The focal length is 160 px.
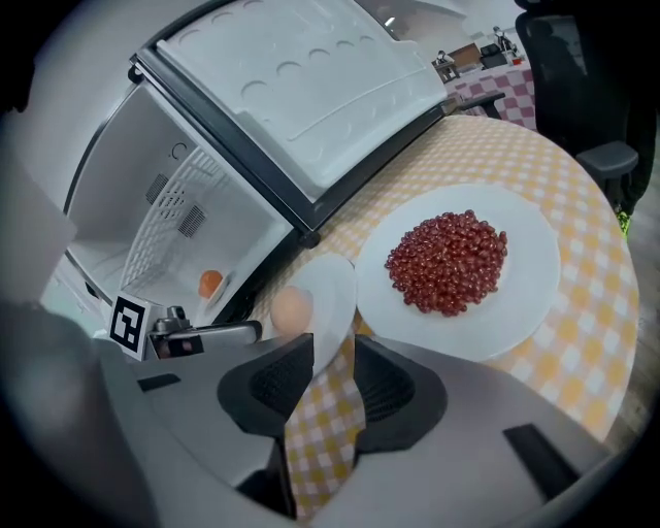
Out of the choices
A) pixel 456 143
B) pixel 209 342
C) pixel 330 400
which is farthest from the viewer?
pixel 456 143

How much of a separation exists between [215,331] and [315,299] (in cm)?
12.0

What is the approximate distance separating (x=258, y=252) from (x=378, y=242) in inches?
9.52

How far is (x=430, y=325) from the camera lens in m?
0.082

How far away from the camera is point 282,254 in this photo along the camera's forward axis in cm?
27.5

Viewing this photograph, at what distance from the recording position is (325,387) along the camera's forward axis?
0.336 ft

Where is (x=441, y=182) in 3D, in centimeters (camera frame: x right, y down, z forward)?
(13.3, -9.4, 15.4)

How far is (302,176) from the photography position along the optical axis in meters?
0.169

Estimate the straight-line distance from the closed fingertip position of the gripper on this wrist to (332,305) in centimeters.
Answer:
4.9

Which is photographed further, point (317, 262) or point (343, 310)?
point (317, 262)

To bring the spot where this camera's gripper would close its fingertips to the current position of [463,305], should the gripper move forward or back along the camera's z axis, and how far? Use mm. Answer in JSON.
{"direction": "back", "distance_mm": 34}

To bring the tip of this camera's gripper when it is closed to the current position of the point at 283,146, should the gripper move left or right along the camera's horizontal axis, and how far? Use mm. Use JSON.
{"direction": "left", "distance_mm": 42}

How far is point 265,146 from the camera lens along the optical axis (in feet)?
0.519

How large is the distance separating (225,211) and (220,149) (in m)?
0.277

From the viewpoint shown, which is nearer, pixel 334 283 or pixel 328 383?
pixel 328 383

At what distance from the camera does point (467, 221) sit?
0.094 metres

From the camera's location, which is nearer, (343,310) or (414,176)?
(343,310)

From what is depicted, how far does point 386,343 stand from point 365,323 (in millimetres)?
30

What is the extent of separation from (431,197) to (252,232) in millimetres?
438

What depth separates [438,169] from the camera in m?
0.171

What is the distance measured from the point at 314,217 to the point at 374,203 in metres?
0.094

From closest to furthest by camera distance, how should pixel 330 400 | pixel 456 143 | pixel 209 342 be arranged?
pixel 330 400 < pixel 209 342 < pixel 456 143

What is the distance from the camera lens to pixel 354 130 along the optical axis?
0.651 feet

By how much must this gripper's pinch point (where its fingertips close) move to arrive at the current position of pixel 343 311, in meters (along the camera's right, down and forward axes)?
(0.018, -0.006, 0.030)

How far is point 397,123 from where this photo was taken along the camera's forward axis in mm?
176

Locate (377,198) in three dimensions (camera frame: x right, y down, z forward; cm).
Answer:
(7.3, -9.6, 22.9)

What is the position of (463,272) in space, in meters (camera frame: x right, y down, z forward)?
(0.082, 0.008, 0.079)
